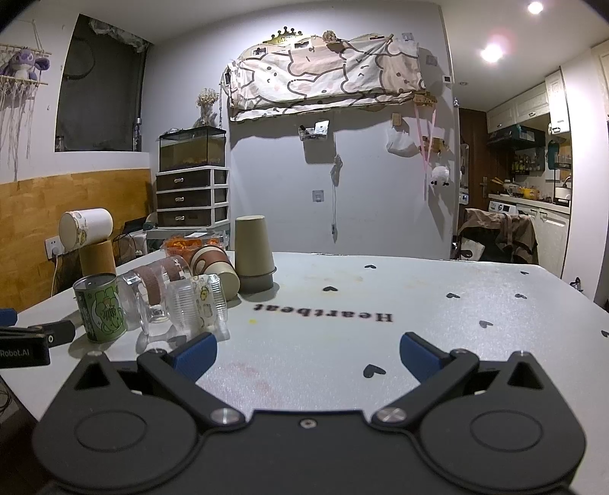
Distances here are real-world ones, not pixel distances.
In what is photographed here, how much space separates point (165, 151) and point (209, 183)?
35.3cm

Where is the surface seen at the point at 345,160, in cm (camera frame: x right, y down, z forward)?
(15.6, -47.4, 123.0)

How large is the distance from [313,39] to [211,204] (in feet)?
3.155

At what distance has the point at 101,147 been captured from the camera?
3.586 ft

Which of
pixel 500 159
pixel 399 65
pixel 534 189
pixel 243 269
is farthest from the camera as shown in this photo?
pixel 500 159

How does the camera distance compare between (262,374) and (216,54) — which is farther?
(216,54)

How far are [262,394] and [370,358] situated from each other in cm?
12.9

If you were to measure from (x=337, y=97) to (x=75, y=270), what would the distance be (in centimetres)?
133.6

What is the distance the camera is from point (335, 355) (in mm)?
314

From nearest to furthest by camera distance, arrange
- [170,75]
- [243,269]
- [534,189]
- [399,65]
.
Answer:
1. [243,269]
2. [399,65]
3. [170,75]
4. [534,189]

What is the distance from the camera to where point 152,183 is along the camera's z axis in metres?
1.459

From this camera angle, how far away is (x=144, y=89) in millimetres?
1307

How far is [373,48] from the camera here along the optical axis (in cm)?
102.2

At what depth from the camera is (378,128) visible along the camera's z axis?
115.3cm

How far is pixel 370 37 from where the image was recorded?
101.6cm

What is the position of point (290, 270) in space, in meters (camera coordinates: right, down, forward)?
(-0.046, 0.014, 0.623)

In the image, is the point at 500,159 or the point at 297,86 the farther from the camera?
the point at 500,159

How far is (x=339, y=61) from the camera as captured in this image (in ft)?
3.514

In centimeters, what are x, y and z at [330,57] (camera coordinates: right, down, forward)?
(9.1, -97.4, 107.5)

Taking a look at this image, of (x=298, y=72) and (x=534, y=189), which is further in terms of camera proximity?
(x=534, y=189)

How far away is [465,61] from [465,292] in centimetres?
212.4

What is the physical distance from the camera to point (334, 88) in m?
1.105

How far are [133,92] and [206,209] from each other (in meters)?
1.010
